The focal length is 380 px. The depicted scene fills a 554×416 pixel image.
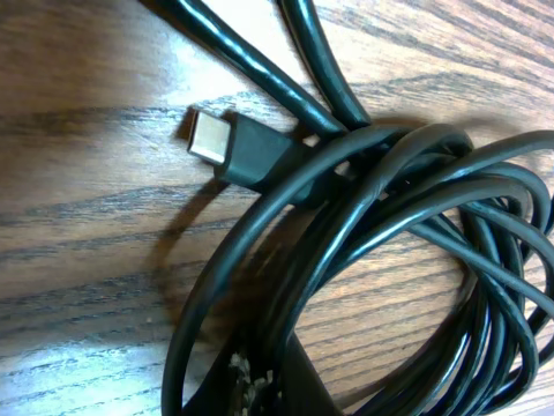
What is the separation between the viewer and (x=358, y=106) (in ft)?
0.26

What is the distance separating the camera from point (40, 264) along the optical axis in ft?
0.22

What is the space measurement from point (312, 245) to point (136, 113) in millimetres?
41

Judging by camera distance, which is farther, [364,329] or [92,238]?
[364,329]

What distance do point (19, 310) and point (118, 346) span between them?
0.071 ft

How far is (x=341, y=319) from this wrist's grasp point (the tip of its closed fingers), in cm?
2.6

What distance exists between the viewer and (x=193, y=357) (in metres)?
0.09

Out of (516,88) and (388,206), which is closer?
(388,206)

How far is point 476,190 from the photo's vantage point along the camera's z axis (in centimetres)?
8.2

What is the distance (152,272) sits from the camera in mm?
77

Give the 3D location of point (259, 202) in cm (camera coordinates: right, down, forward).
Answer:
(-0.3, -0.1, 7.1)

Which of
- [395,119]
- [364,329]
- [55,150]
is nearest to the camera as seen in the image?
[55,150]

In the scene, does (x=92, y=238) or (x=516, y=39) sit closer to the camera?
(x=92, y=238)

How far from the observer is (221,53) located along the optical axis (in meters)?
0.06

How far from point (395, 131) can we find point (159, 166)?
0.05 metres

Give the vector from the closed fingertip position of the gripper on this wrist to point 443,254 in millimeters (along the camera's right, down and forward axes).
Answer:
(55, -19, 24)

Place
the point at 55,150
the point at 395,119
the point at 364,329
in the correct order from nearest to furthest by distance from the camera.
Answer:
the point at 55,150 → the point at 395,119 → the point at 364,329

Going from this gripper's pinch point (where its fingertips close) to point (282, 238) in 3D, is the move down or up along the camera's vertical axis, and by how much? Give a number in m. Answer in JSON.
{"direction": "up", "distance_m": 0.027}

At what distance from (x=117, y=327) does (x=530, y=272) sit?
0.493 ft

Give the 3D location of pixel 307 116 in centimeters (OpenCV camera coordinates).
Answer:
(0.6, -1.8, 7.4)

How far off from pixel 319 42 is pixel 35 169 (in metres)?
0.05

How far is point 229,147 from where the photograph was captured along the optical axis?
0.07 meters

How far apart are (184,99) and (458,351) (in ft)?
0.42

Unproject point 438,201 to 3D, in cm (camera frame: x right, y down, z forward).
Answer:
(3.3, -0.1, 7.8)

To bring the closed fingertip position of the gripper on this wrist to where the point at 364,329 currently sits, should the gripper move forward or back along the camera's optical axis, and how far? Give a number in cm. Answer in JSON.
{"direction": "forward", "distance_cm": 2.3}

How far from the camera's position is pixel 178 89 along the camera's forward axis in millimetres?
64

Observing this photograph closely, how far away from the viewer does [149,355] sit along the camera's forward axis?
3.38 inches
